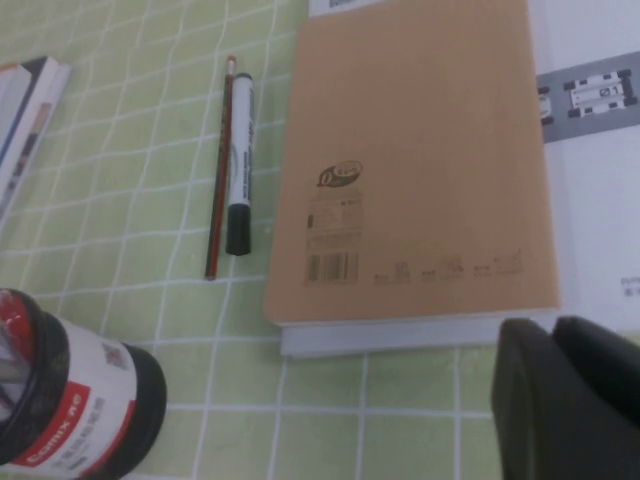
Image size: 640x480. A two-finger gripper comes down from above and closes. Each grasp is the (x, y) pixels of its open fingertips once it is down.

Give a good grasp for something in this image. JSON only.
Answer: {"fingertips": [[209, 167], [266, 147]]}

